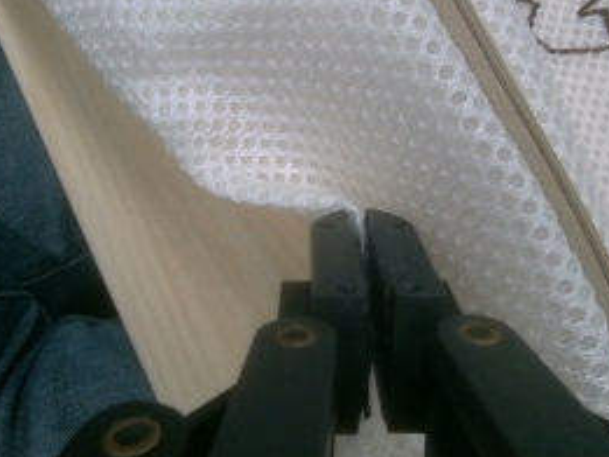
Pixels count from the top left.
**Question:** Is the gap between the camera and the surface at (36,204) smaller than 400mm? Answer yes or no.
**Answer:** yes

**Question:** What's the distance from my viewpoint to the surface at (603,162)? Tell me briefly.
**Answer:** Approximately 145mm.

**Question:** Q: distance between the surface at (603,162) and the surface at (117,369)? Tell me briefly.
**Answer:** 195mm

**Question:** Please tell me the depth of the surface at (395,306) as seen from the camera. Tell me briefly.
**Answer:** Somewhere near 74mm.

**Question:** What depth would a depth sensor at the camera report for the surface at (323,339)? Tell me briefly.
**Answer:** The surface at (323,339) sits about 66mm away.

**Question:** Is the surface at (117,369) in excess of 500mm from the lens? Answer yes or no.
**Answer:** no

